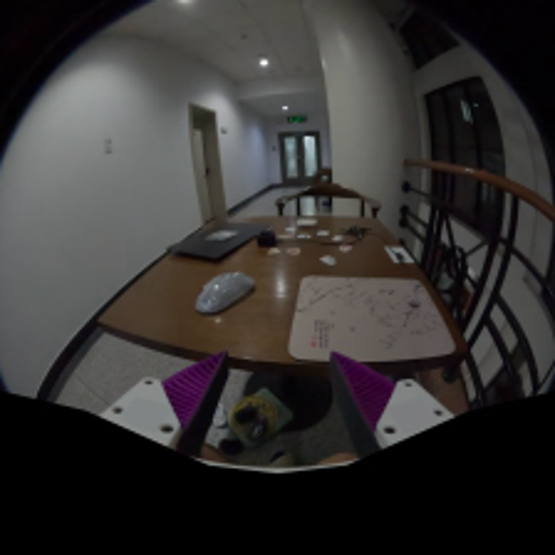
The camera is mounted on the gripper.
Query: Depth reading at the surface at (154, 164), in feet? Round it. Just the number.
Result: 6
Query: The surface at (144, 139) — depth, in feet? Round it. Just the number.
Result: 5
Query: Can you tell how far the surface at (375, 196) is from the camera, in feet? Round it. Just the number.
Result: 5
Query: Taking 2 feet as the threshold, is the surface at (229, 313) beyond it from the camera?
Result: No.
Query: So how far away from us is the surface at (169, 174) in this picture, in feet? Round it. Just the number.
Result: 7
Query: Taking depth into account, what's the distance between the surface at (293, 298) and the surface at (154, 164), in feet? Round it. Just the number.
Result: 8
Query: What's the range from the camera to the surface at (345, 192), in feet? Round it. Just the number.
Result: 5
